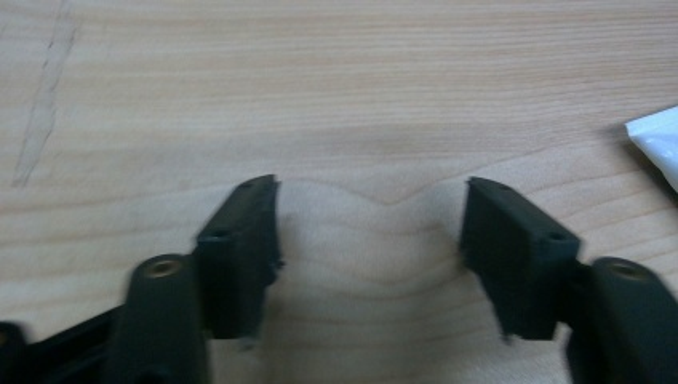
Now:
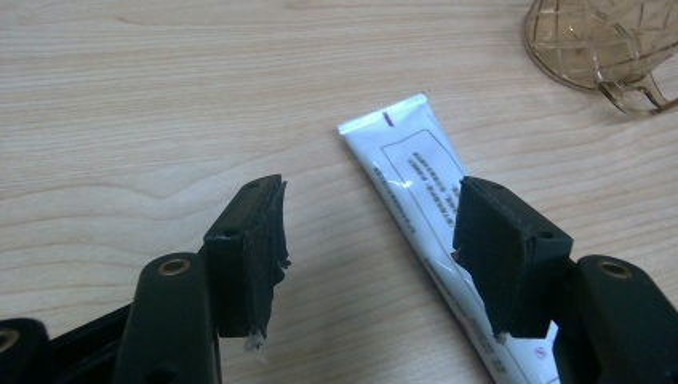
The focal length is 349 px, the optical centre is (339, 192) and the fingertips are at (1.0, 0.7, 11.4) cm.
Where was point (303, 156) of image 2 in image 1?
[567, 161]
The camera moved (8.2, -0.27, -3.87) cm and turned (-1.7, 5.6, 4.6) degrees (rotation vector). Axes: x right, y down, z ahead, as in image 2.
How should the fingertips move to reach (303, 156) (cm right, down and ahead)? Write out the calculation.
Match in image 1: (567, 161)
Lens distortion: small
With the camera's turn undone = (567, 161) rotated by (1.7, -5.6, -4.6) degrees = (518, 137)
Shift in x = 518 − 303 = 215 px
Pixels from centre = 518 − 339 = 179 px
Depth = (focal length × move right − pixels from centre × move ahead) ÷ shift = (349 × 8.2 − 179 × (-3.87)) ÷ 215 = (2861.8 − (-692.73)) ÷ 215 = 3554.53 ÷ 215 = 16.5 cm
Right of the camera = (x − centre x) × depth ÷ focal length = (303 − 339) × 16.5 ÷ 349 = -1.7 cm
Down from the camera = (y − centre y) × depth ÷ focal length = (156 − 192) × 16.5 ÷ 349 = -1.7 cm
From the fingertips = (right, down, depth) − fingertips = (-1.7, -1.7, 16.5) − (1.0, 0.7, 11.4) = (-2.7, -2.4, 5.1) cm
Is that point where the fingertips would close? no
